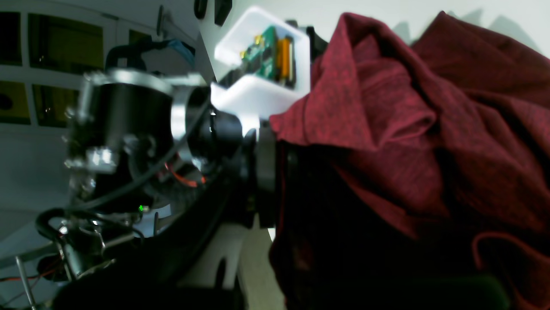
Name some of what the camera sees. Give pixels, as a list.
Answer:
- matching white housing (262, 56)

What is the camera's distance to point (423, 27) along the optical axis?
0.626 feet

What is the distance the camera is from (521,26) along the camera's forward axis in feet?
0.462

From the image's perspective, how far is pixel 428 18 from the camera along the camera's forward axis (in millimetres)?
188
